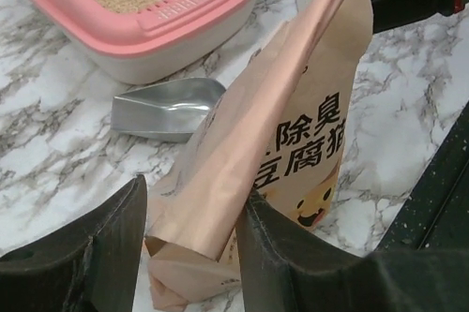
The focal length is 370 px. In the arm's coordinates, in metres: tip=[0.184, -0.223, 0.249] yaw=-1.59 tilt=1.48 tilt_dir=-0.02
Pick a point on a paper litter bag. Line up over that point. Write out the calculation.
Paper litter bag: at (241, 153)
Where the gripper would land: (200, 302)
Error right in the image ≈ 0.019 m
Error up in the image ≈ -0.002 m
Image right, in the arm's axes = (cos(yaw), sin(yaw)) = (cos(-1.59), sin(-1.59)) = (-0.019, -1.000)
Image up, in the arm's axes = (-sin(yaw), cos(yaw)) = (1.000, -0.019)
Move = error right × image right + error up × image up = 0.019 × (-0.019, -1.000) + (-0.002) × (1.000, -0.019) = (-0.002, -0.019) m
Target = tip + move = (0.184, -0.223) + (-0.002, -0.019) = (0.182, -0.242) m
Length of the move = √((-0.002)² + (-0.019)²) = 0.019 m
Already lined up (within 0.02 m)? 0.019 < 0.02, so yes
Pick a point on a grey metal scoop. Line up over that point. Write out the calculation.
Grey metal scoop: at (163, 111)
Where the gripper would land: (200, 302)
Error right in the image ≈ -0.047 m
Error up in the image ≈ 0.226 m
Image right, in the arm's axes = (cos(yaw), sin(yaw)) = (cos(-1.59), sin(-1.59)) = (-0.019, -1.000)
Image up, in the arm's axes = (-sin(yaw), cos(yaw)) = (1.000, -0.019)
Move = error right × image right + error up × image up = -0.047 × (-0.019, -1.000) + 0.226 × (1.000, -0.019) = (0.227, 0.043) m
Target = tip + move = (0.184, -0.223) + (0.227, 0.043) = (0.411, -0.180) m
Length of the move = √(0.227² + 0.043²) = 0.231 m
Already lined up (within 0.02 m)? 0.231 ≥ 0.02, so no
